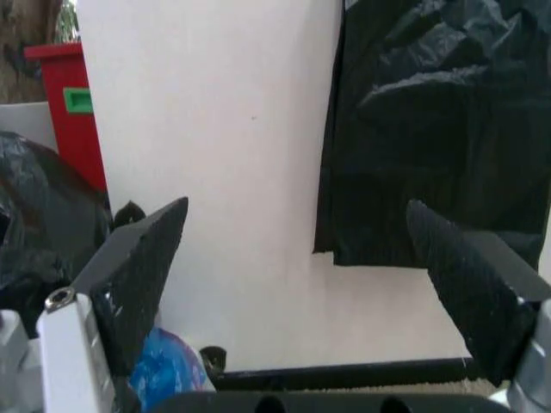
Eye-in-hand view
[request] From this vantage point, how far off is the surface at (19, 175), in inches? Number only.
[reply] 15.5
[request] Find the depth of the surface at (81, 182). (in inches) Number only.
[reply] 20.2
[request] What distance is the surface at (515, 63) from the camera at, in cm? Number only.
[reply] 39.4
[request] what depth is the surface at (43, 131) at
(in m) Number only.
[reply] 0.656
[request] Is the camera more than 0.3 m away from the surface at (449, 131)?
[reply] Yep
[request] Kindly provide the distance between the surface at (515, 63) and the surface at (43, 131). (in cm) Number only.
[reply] 93.2
